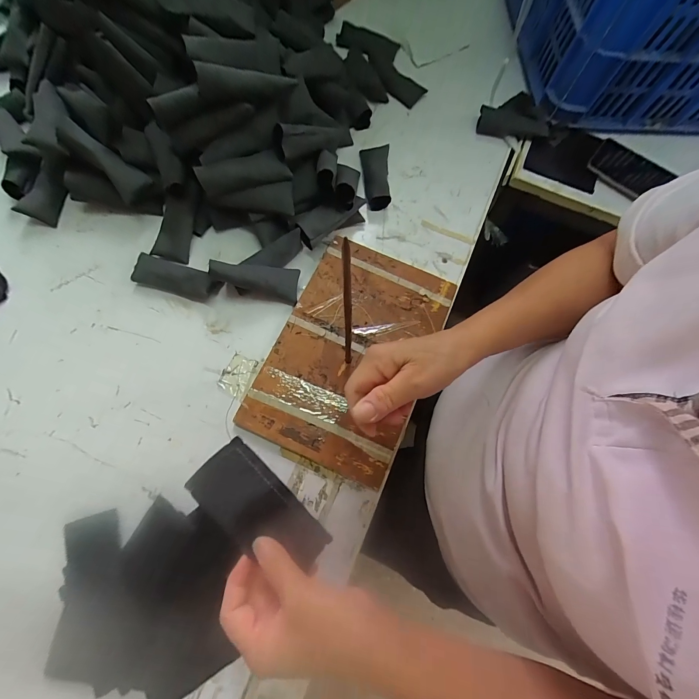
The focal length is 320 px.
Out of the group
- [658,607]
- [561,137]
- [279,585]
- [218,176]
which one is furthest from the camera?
[561,137]

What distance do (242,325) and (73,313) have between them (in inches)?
8.19

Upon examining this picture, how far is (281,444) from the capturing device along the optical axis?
35.7cm

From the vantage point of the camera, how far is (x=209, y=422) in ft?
1.212

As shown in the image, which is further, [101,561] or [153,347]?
[153,347]

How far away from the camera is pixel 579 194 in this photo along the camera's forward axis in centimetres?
47.9

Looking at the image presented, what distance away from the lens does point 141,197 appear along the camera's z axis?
0.442 m

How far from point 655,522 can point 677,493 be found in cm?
1.8

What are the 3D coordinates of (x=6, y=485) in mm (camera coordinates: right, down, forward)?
(-361, 143, 341)

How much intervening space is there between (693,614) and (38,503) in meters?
0.512

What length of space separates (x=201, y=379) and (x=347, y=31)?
0.599 m

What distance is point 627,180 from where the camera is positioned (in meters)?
0.614

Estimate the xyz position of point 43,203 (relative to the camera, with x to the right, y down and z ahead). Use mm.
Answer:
(-396, -189, 418)

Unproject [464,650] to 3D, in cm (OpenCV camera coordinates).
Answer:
(8.0, 20.8, 22.4)

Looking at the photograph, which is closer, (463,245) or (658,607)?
(658,607)

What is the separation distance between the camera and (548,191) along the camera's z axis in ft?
1.605

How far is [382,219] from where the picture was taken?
47.2 cm

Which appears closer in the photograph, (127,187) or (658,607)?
(658,607)

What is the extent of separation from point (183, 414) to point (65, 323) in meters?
0.192

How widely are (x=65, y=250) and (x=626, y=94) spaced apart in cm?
80.7

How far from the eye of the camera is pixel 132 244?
0.432 metres

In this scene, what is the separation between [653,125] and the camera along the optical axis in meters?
0.505

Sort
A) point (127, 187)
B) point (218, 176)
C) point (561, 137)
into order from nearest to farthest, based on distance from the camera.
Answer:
1. point (218, 176)
2. point (127, 187)
3. point (561, 137)
